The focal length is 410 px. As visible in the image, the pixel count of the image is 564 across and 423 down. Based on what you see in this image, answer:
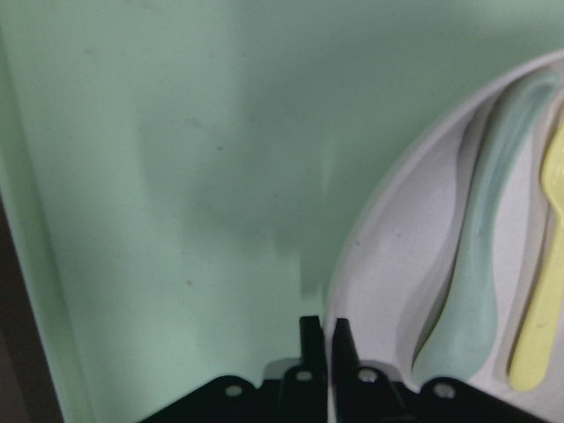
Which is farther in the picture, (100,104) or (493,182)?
(493,182)

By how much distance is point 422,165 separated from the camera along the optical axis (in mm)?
167

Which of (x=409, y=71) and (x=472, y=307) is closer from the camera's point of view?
(x=409, y=71)

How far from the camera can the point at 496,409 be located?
98 millimetres

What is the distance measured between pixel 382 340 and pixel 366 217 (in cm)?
6.1

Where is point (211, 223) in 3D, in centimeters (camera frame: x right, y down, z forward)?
(-2.9, 0.5, 15.9)

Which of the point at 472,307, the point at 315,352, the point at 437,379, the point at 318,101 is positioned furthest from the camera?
the point at 472,307

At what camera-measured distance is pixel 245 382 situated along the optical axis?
0.110 meters

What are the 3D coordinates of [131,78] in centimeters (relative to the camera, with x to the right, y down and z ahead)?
(-5.2, -4.4, 13.7)

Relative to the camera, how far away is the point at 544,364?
215mm

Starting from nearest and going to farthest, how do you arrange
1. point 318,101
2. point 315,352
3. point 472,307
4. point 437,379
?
point 437,379
point 315,352
point 318,101
point 472,307

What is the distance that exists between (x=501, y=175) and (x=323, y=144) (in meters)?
0.077

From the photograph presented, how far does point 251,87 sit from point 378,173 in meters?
0.063

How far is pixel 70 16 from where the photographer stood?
128mm

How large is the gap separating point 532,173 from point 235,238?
132 millimetres

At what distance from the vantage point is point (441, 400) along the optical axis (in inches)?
4.02

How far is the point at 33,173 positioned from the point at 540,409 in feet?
0.920

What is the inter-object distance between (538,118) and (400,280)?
0.088 metres

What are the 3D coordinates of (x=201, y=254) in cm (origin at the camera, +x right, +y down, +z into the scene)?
(-3.3, 1.7, 16.1)

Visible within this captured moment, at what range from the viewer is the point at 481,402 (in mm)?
101

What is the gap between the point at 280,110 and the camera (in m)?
0.154

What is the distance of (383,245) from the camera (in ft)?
0.576

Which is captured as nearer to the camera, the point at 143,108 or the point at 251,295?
the point at 143,108
